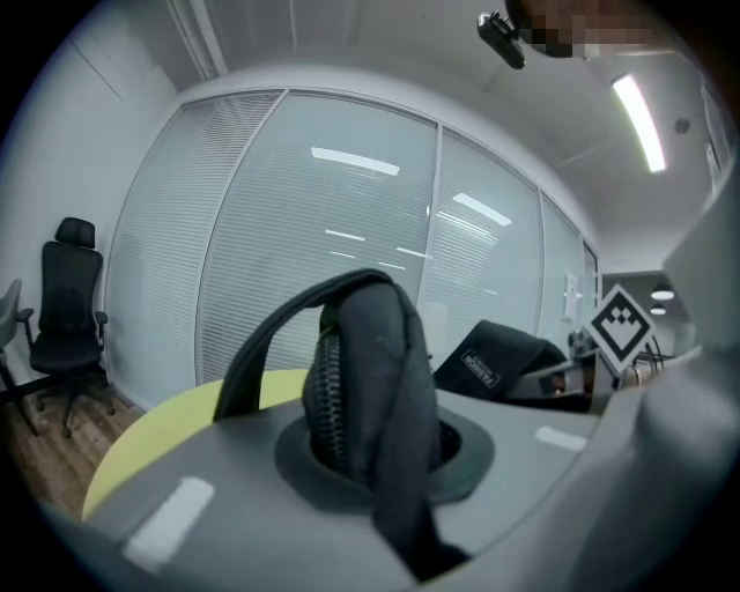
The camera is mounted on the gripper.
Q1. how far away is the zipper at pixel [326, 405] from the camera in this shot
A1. 7.1 centimetres.

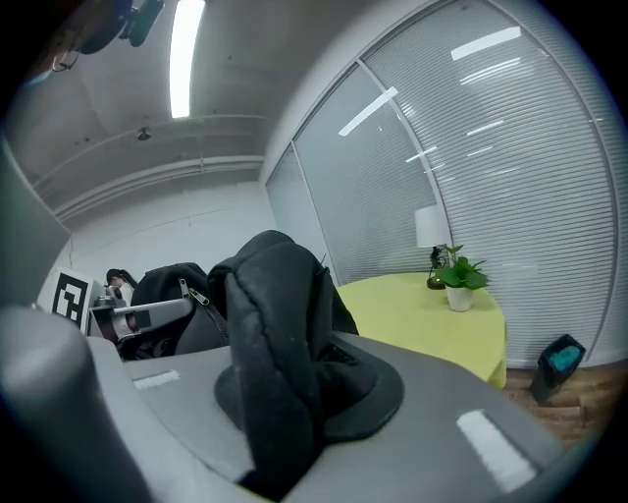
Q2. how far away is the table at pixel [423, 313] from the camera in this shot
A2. 46.9 centimetres.

